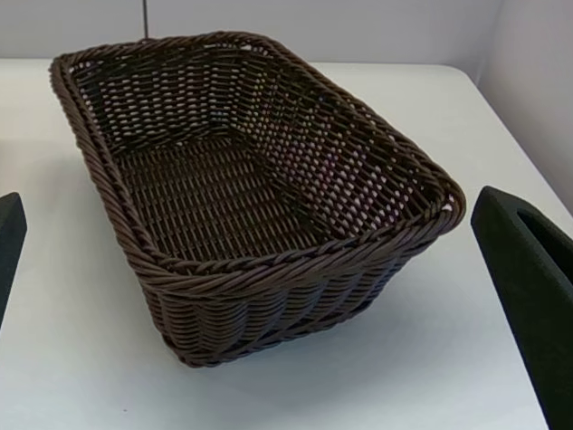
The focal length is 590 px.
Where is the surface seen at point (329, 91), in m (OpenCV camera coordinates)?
(0.029, -0.089, 0.439)

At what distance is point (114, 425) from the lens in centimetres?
30.0

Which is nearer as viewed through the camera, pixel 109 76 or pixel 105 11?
pixel 109 76

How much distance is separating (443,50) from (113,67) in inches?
16.01

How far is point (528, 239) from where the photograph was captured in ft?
0.369

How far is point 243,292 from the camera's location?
0.279 meters

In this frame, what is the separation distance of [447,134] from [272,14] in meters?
0.237

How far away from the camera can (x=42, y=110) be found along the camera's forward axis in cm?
57.6

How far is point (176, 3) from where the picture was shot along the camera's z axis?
0.648 meters

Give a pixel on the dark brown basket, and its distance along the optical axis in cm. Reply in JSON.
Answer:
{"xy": [265, 284], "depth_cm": 28.2}

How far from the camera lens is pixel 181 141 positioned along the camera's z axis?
0.535 meters

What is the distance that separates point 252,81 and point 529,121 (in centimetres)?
29.6

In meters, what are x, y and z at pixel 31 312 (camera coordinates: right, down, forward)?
(-0.166, 0.064, 0.358)

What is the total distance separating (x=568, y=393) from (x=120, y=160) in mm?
453

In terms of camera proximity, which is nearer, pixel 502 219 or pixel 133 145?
pixel 502 219

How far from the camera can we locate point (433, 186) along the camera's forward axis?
349 millimetres

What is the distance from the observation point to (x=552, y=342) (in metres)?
0.103

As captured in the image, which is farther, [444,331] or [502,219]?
[444,331]
